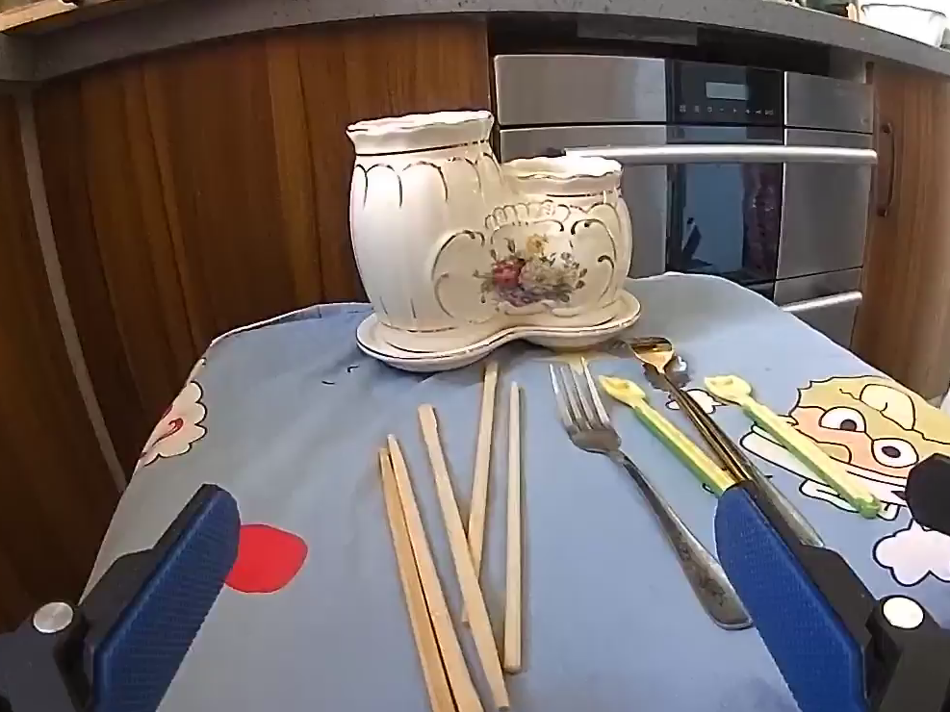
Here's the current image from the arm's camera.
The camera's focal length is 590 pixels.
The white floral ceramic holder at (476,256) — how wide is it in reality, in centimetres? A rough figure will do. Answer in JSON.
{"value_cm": 16}
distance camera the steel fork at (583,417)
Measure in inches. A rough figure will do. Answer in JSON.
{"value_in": 12}
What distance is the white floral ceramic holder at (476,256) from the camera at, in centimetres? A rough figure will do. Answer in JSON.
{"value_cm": 32}
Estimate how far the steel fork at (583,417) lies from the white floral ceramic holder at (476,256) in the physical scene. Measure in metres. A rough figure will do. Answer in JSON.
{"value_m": 0.10}
